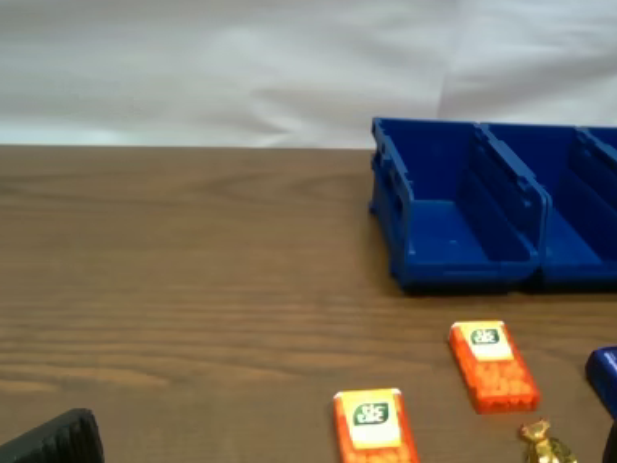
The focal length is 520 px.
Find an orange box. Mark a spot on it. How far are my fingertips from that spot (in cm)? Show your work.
Where the fingertips would meet: at (343, 448), depth ≈ 9.6 cm
Orange box: at (372, 425), depth ≈ 27.4 cm
Ahead = object depth − fingertip depth = 27.4 − 9.6 = 17.8 cm
Right of the fingertips ≈ 1.6 cm
Down from the fingertips ≈ 5.3 cm
Distance = √(ahead² + right² + down²) = √(17.8² + 1.6² + 5.3²) = 18.6 cm
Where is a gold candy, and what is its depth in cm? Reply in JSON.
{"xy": [551, 460], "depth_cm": 26.6}
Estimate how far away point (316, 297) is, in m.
0.381
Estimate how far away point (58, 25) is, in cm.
50.1
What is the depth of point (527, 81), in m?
0.589
